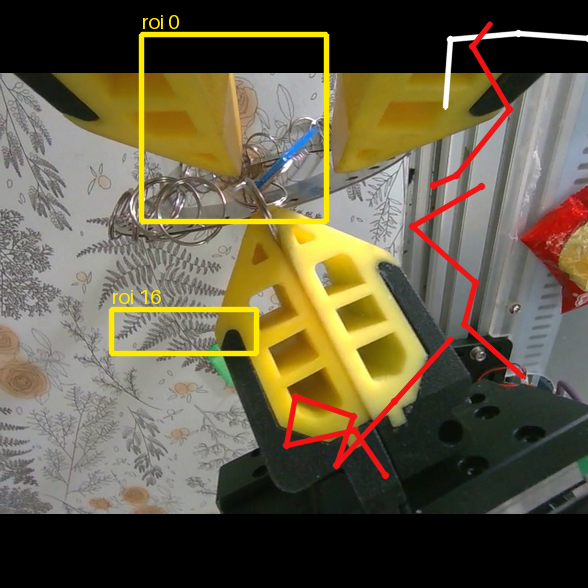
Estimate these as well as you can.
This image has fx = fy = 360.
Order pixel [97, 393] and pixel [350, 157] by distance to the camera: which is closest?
Pixel [350, 157].

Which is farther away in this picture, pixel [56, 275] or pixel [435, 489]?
Pixel [56, 275].

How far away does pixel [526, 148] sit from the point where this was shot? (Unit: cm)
~25.0 cm.

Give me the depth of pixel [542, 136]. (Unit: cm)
~24.7 cm.

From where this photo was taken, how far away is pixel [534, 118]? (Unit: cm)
~24.1 cm.

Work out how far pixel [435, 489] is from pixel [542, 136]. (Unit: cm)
~26.7 cm.

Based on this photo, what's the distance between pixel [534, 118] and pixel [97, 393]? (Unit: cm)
~39.9 cm.

